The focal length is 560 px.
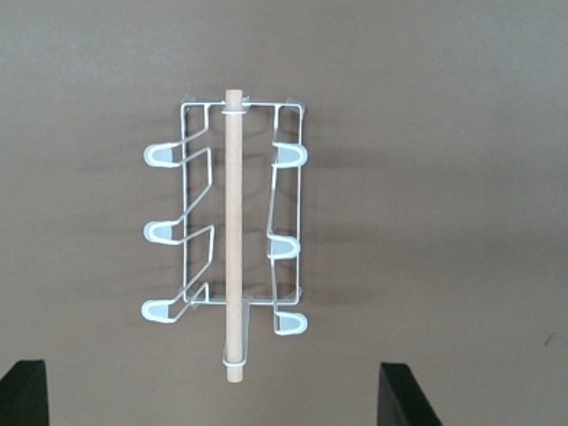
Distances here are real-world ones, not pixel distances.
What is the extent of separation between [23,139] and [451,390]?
1.888ft

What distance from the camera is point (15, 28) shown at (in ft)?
1.923

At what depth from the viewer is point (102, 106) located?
23.90 inches

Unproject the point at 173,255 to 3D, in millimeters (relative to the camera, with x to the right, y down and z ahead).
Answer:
(-128, 49, 645)

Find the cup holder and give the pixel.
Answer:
[226,236]

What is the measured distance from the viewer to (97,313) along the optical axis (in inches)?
25.87

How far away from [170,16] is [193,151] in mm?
148

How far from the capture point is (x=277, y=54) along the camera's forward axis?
0.600 m

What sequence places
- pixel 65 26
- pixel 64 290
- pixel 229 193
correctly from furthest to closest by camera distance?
pixel 64 290 > pixel 65 26 > pixel 229 193

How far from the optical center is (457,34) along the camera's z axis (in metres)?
0.601

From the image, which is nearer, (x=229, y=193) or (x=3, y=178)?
(x=229, y=193)

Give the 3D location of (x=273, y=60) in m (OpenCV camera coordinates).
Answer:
(-0.012, -0.166, 0.602)

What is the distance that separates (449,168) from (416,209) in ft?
0.189

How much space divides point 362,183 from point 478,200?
0.131m

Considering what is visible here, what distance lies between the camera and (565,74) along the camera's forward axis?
0.613m

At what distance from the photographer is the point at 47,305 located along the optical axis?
65.3cm

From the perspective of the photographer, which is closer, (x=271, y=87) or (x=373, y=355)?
(x=271, y=87)

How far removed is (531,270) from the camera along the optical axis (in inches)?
25.89
